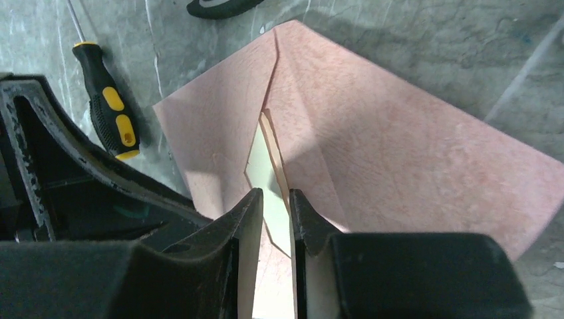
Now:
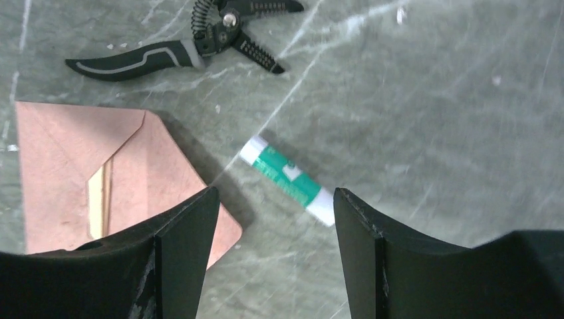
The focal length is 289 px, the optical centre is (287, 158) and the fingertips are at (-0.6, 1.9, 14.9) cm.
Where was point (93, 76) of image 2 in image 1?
[222, 14]
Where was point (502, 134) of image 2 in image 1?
out of view
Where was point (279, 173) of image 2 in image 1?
out of view
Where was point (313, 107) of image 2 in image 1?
out of view
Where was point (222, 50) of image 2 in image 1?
out of view
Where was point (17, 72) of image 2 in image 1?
[155, 56]
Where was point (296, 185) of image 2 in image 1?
out of view
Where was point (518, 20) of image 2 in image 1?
out of view
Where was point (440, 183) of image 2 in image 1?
out of view
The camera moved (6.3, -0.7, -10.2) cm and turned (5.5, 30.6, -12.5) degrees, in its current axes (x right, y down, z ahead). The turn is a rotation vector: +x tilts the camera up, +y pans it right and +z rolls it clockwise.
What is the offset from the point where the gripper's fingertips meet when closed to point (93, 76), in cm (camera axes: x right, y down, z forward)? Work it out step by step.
In image 1: (222, 14)
Lens distortion: small
With the camera's turn undone = (222, 14) rotated by (-5.5, -30.6, 12.5) degrees = (71, -19)
Shift in y = -19 - 76 = -95 px
Pixels from centre = -19 - 158 = -177 px
Depth = (focal length × move down - pixels from centre × move ahead) / shift = (289 × (-0.7) - (-177) × (-10.2)) / (-95) = (-202.3 - 1805.4) / (-95) = -2007.7 / (-95) = 21.1 cm
Right of the camera ≈ -14.3 cm
Down from the camera ≈ -6.1 cm
Offset = (right, down, depth) - fingertips = (-14.3, -6.1, 21.1) - (-0.6, 1.9, 14.9) = (-13.7, -8.0, 6.2) cm
Would the fingertips close on that exact spot? no
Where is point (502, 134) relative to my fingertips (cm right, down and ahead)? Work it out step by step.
In image 1: out of view, so can't triangulate
Depth by eye ≈ 19.5 cm
Right of the camera ≈ 14.7 cm
Down from the camera ≈ -1.6 cm
Offset = (right, down, depth) - fingertips = (14.7, -1.6, 19.5) - (-0.6, 1.9, 14.9) = (15.3, -3.5, 4.6) cm
Would the fingertips close on that exact spot? no
